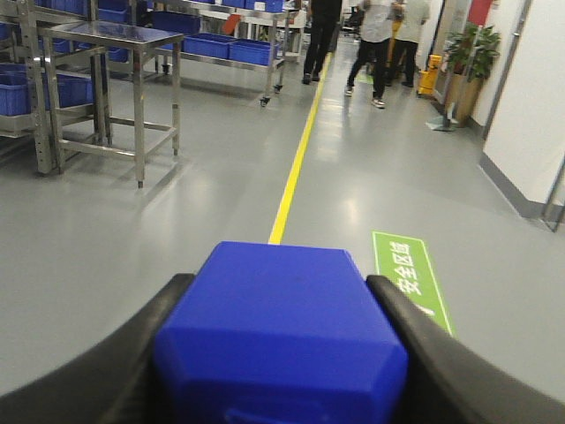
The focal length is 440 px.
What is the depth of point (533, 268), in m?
2.208
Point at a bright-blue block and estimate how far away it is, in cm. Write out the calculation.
Position in the image: (277, 337)
Edge pixels: (159, 333), (394, 333)
Apparent size = 394 - 159 = 235 px
Real size ~ 4.5 cm
Depth = focal length * real size / apparent size = 440 * 4.5 / 235 = 8.4 cm
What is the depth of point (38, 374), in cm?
127.0
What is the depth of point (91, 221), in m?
2.054
